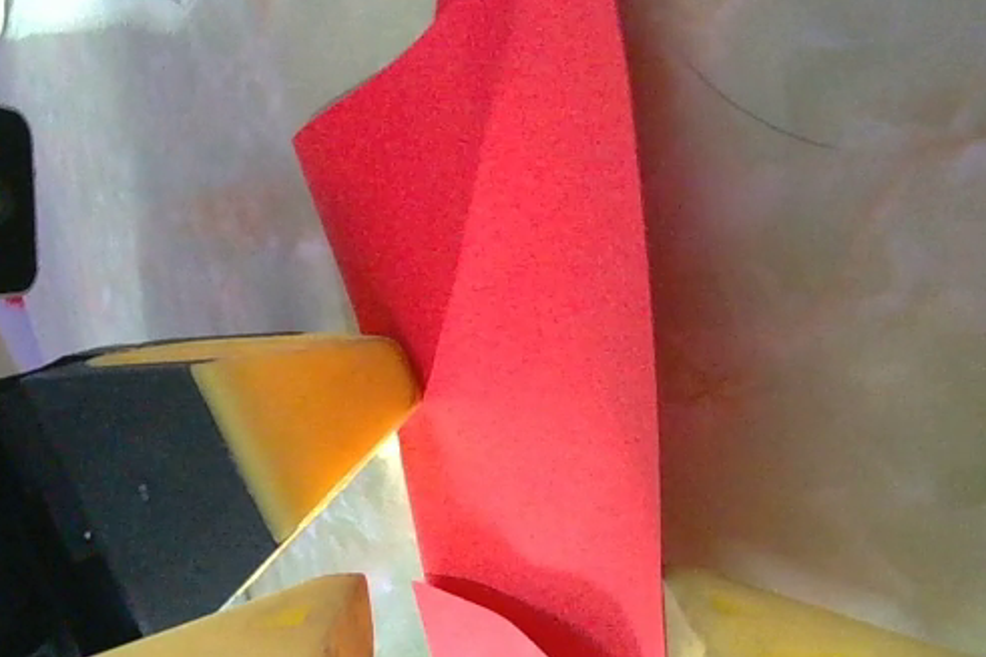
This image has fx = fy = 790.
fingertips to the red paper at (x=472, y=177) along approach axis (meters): 0.05
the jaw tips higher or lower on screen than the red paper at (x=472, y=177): lower
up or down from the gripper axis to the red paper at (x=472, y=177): up
